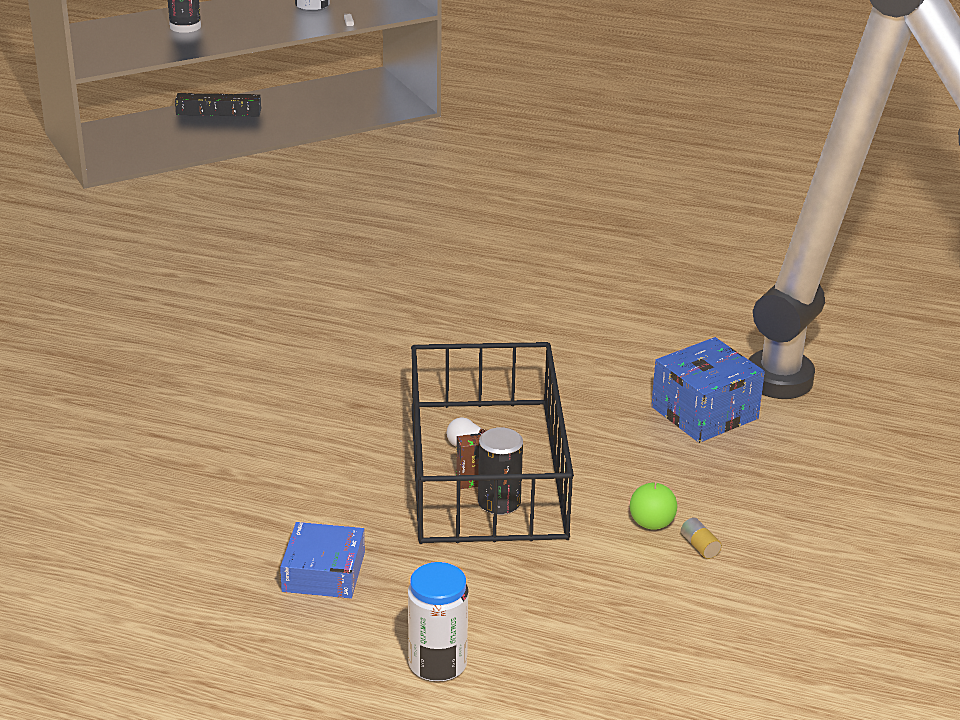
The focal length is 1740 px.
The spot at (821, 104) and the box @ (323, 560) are 6.4 ft apart.
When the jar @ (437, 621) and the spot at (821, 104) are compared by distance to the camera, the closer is the jar @ (437, 621).
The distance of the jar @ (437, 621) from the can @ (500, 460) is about 1.2 ft.
